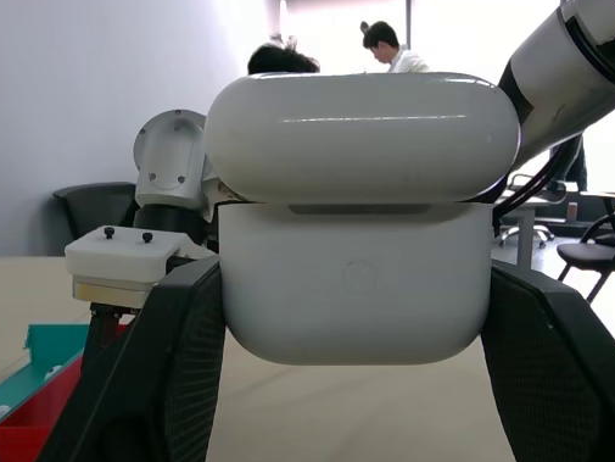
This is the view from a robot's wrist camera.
Input: please estimate depth for the spot at pixel [591, 343]
Output: 6.2 cm
Input: So how far away from us is the spot at pixel [341, 272] in this picture?
Output: 8.4 cm
Input: How far is the spot at pixel [289, 87] from me, looking through this camera?
Output: 7.5 cm
